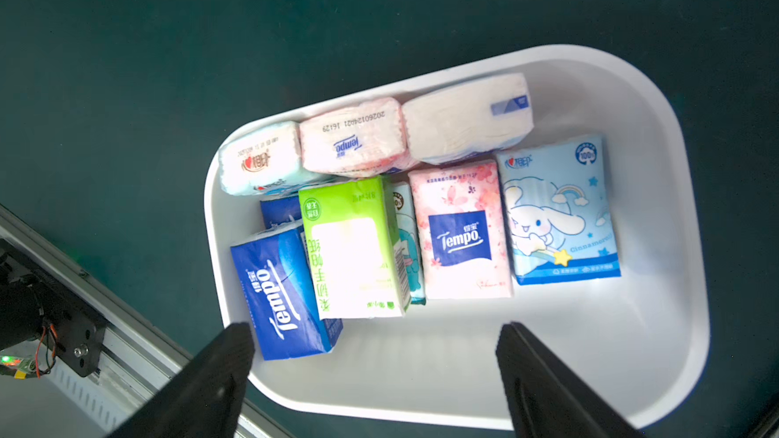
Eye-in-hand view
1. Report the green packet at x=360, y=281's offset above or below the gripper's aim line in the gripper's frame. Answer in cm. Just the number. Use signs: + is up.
-3.5
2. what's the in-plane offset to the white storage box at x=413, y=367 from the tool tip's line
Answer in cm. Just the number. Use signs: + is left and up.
(-2.8, -10.3)
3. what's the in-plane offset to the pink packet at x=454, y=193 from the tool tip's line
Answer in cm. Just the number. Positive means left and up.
(-5.0, 0.0)
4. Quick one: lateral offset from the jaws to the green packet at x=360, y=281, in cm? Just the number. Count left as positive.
0.6
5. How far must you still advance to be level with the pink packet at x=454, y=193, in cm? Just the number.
9.4
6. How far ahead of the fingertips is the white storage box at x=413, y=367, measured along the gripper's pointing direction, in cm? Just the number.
6.1
